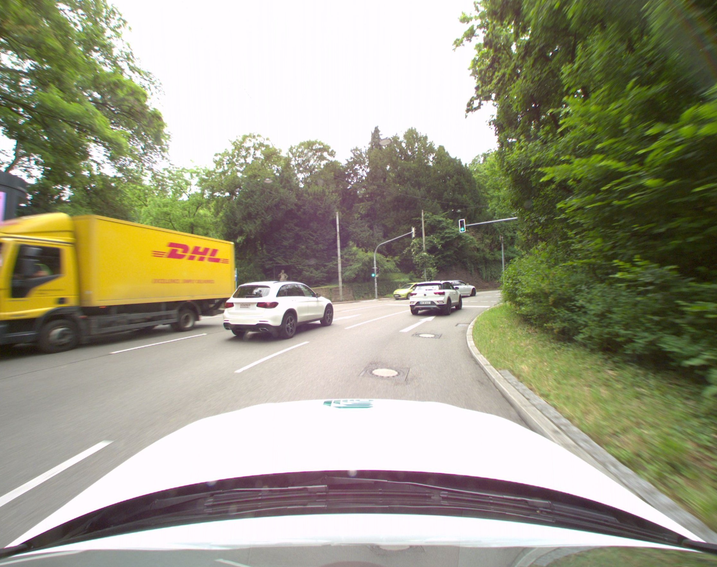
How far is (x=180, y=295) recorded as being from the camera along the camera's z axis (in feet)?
32.0

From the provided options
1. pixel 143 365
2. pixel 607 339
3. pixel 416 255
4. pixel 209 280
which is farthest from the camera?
pixel 416 255

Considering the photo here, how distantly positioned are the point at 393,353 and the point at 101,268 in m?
7.78

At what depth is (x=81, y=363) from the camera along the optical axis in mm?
5755

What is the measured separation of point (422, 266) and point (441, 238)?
381 centimetres

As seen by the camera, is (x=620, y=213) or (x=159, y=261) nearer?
(x=620, y=213)

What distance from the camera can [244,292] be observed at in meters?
7.97

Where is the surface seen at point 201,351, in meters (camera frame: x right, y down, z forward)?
(-3.65, 1.55, 7.01)

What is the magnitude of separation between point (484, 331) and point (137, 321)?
9529mm

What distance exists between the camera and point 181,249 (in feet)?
32.4

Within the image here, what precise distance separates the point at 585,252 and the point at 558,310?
1.06 m

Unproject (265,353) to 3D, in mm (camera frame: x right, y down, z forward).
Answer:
(-2025, 1503, 6663)

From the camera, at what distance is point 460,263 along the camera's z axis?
3925 cm

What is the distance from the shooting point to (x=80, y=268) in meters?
7.56

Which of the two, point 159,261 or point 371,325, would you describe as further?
point 371,325

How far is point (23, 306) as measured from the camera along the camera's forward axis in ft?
20.1

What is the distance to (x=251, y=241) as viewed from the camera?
35070 mm

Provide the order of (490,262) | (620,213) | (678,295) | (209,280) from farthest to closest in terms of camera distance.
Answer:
1. (490,262)
2. (209,280)
3. (620,213)
4. (678,295)

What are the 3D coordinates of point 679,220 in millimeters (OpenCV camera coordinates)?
(3430, -673, 3488)

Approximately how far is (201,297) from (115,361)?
16.0 feet

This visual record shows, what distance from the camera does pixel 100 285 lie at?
779cm

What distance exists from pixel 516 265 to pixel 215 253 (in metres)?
10.1

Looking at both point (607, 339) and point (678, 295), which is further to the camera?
point (607, 339)
